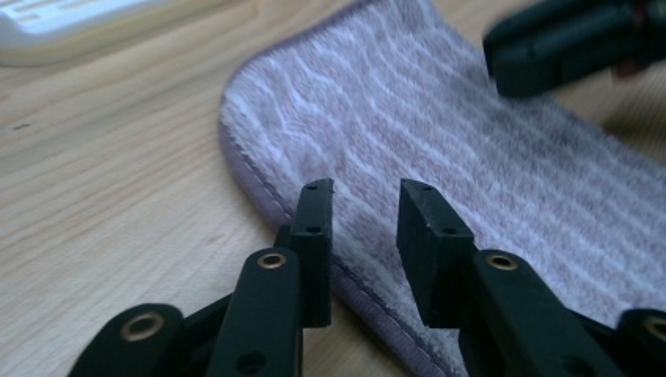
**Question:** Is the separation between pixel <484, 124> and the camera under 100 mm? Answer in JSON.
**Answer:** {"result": false}

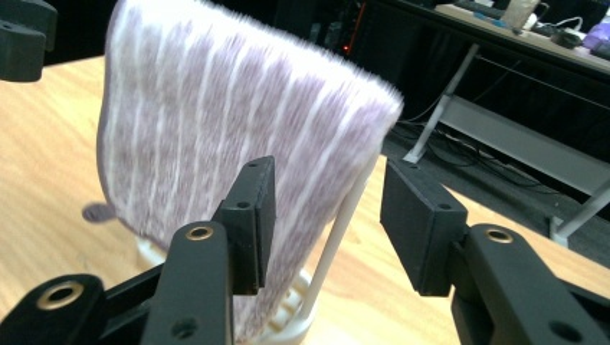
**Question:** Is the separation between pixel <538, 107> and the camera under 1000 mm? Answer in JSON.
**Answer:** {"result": false}

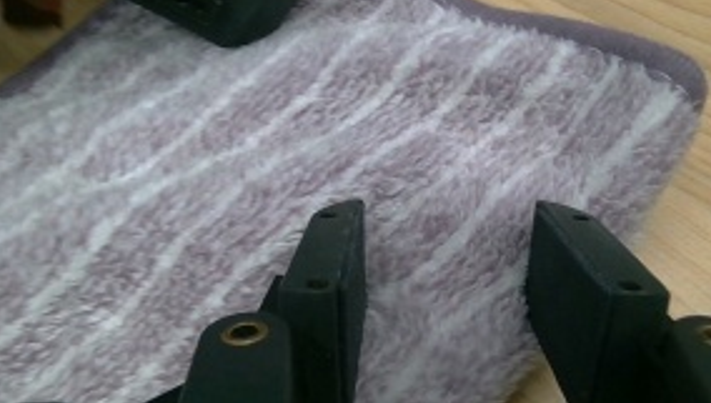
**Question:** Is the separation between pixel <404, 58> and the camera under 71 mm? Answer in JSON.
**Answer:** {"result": false}

